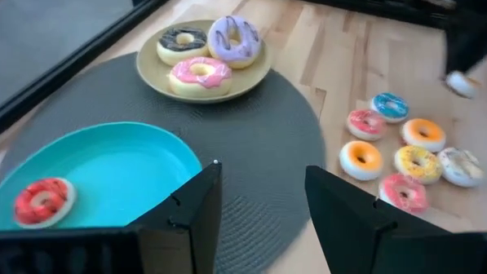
Operator: Forward gap along the gripper's pointing direction between gripper tips and the beige plate located at (151, 70)?
Robot: 29.5 cm more.
Operator: I need to center on the beige plate located at (151, 70). Shift left or right?
Robot: Going by the photo, left.
